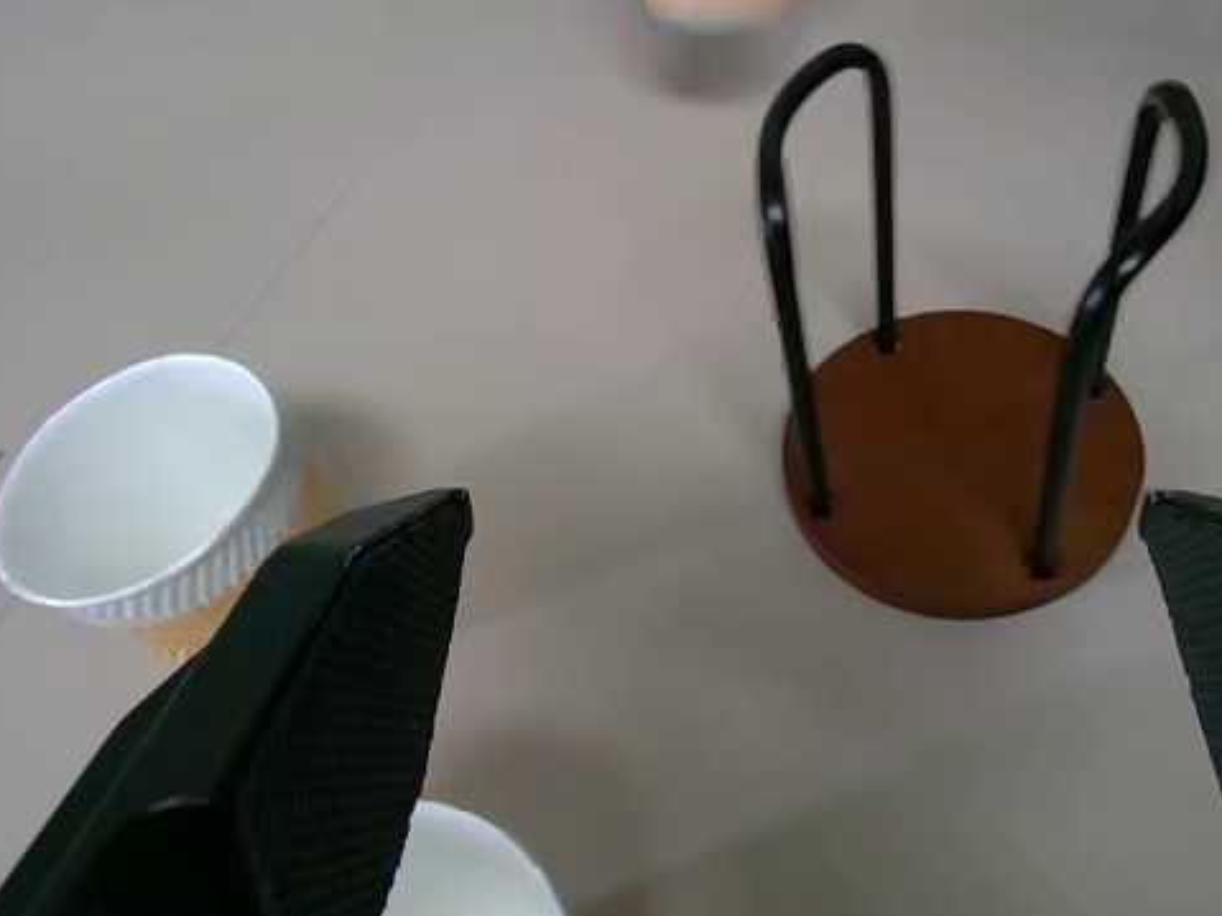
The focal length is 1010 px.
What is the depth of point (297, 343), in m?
0.383
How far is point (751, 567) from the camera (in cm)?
29.5
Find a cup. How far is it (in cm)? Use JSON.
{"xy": [146, 501], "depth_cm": 27.6}
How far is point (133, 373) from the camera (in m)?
0.267
